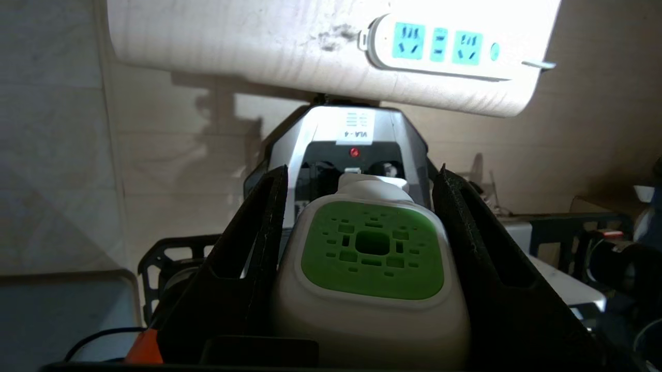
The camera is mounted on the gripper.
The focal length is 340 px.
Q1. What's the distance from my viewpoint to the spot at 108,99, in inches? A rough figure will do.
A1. 38 in

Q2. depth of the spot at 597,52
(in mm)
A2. 1189 mm

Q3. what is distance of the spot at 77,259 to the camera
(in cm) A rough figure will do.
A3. 111 cm

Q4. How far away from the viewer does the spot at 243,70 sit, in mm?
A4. 348 mm

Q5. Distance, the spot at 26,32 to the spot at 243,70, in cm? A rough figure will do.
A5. 95 cm

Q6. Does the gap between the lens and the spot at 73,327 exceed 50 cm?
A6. yes

